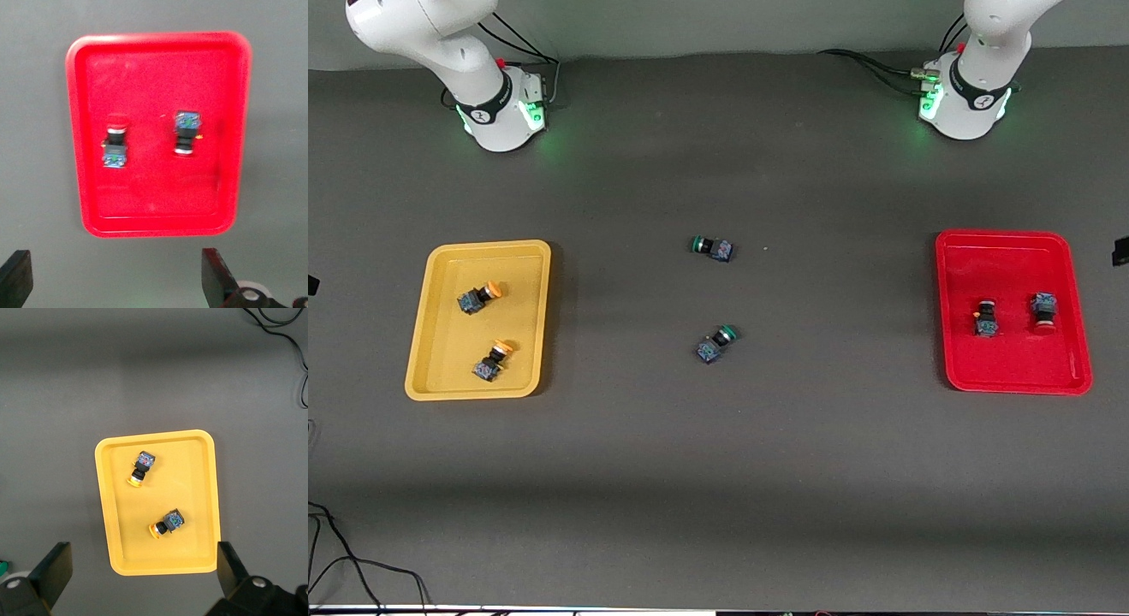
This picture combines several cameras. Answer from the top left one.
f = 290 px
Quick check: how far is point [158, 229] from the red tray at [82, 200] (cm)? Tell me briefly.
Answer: Just about 14.2 cm.
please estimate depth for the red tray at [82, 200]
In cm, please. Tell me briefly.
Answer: 48.9 cm.
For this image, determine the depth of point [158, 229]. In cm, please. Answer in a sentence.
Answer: The depth is 51.3 cm.
